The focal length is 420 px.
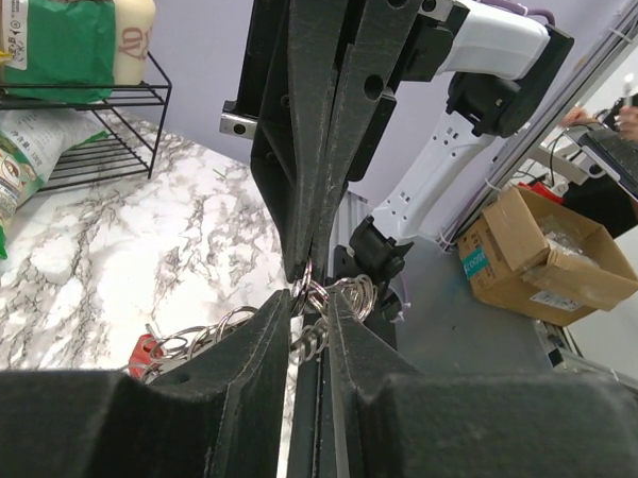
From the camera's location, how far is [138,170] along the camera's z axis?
26.87 inches

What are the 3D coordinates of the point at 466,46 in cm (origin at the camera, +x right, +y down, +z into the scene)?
(12.5, -16.4, 35.1)

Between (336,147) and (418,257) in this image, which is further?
(418,257)

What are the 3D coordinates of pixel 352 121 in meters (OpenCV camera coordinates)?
(0.013, -0.046, 0.162)

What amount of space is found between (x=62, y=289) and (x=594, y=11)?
35.68 inches

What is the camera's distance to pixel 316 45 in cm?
15.6

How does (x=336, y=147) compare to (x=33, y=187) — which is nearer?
(x=336, y=147)

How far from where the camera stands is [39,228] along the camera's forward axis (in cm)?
53.3

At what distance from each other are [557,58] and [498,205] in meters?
0.470

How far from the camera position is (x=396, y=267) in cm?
63.1

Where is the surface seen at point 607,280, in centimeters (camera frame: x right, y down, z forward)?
(55.8, 8.1, 78.6)

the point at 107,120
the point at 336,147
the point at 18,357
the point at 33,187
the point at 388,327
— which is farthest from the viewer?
the point at 107,120

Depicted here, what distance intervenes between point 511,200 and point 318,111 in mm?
787

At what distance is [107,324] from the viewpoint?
480 mm

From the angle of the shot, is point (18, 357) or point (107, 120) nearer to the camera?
point (18, 357)

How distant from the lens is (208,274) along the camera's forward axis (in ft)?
1.983

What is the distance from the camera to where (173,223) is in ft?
2.122

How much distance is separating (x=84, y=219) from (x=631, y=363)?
1686mm

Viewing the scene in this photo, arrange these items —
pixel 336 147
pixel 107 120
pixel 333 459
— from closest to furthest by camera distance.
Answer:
pixel 336 147, pixel 333 459, pixel 107 120

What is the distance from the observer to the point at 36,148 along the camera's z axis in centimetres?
51.3

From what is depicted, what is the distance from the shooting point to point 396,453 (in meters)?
0.029

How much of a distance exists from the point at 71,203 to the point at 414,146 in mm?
636

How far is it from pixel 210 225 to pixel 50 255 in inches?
9.11
